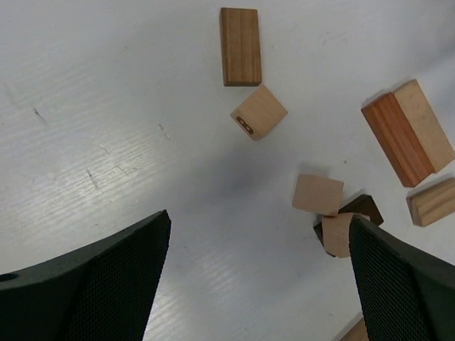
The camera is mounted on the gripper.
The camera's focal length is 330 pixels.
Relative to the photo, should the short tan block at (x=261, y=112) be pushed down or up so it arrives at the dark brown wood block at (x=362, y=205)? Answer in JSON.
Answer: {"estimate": "down"}
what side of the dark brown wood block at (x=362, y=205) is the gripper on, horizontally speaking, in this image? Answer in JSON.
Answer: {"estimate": "left"}
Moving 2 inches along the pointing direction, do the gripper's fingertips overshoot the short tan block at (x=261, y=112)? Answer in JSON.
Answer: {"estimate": false}
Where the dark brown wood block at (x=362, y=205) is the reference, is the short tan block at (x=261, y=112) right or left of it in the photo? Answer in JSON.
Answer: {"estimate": "left"}
